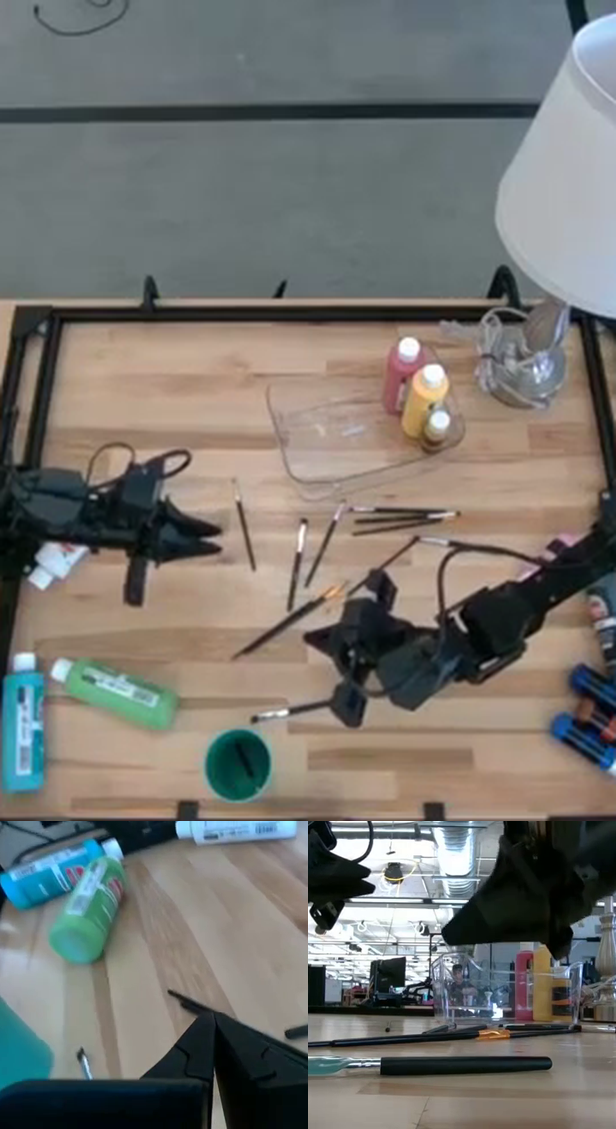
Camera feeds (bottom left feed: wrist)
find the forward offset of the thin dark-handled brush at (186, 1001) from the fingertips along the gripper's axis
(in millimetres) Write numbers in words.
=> one hundred three millimetres
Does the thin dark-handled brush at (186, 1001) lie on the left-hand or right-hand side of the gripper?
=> left
